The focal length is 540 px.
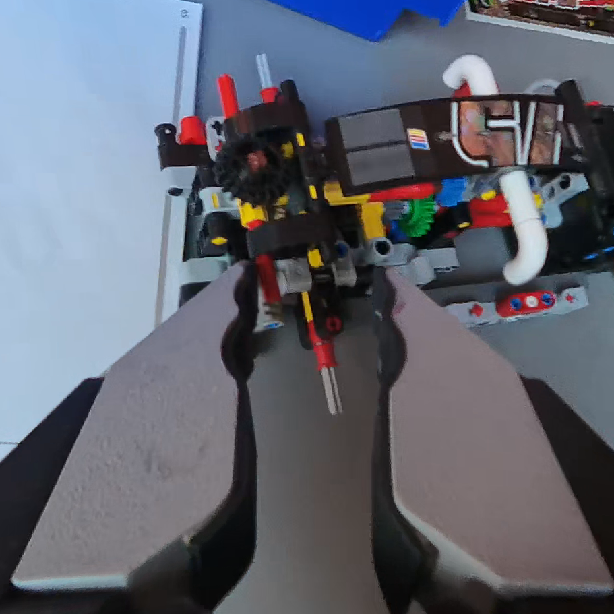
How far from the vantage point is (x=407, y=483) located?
74 mm

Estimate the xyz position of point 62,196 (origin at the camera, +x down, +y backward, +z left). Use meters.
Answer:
(-0.036, -0.181, 0.080)

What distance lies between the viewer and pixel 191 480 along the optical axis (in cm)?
7.6

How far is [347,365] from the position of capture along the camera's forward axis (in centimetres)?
19.9

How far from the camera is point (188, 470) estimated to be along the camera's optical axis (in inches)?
3.03

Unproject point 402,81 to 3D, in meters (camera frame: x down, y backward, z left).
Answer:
(-0.102, -0.249, -0.044)

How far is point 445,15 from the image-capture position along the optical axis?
0.739 feet

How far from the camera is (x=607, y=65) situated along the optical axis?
30.2cm

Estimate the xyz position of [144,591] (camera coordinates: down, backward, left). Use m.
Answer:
(0.034, -0.063, 0.019)

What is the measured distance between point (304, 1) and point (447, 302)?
140 millimetres

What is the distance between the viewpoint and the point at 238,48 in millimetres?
225

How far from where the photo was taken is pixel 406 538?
2.71 inches

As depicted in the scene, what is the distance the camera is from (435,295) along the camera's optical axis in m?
0.212
